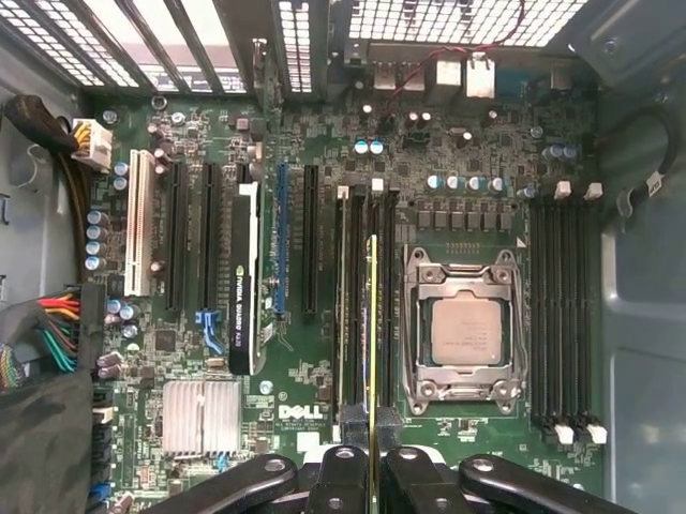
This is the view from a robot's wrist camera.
1. What is the direct line distance between pixel <254, 273> and the silver heatsink located at <203, 416>? Roughly is fine. Answer in a sentence.
The distance separating pixel <254, 273> and the silver heatsink located at <203, 416> is roughly 11 cm.
2. Where along the depth axis is the silver heatsink located at <203, 416>, counting from the camera? Roughly is fine. Answer in a sentence.
Judging by eye, the silver heatsink located at <203, 416> is 24 cm from the camera.
3. Tell me how far into the scene pixel <551, 448> sits, measured from the camera. Roughly is fine. Answer in a sentence.
Relative to the camera, pixel <551, 448> sits at a depth of 26 cm.
4. I'd like to know the distance between the processor socket located at <464, 332> and pixel <276, 39>. Roughly is fine. Answer in a sentence.
The Euclidean distance from the processor socket located at <464, 332> to pixel <276, 39> measures 19 cm.
